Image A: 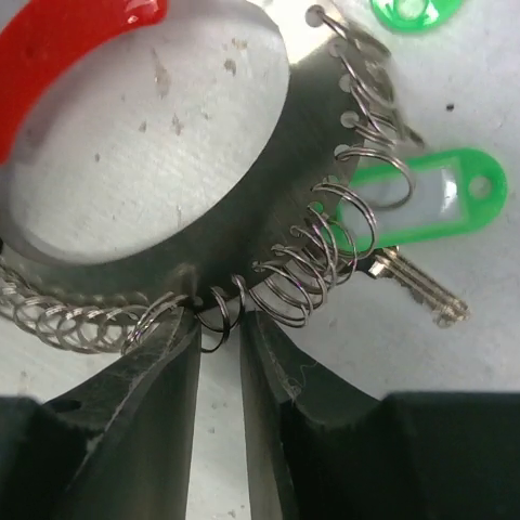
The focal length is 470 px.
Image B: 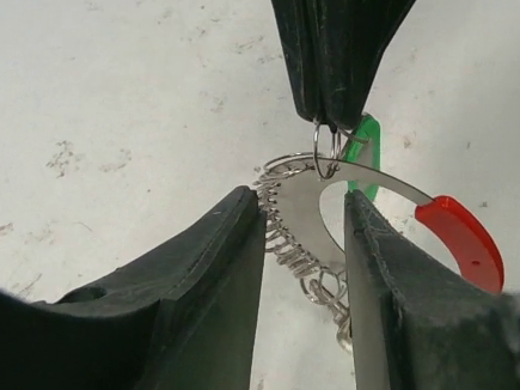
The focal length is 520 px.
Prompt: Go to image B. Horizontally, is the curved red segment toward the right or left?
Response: right

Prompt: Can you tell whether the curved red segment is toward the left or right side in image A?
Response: left

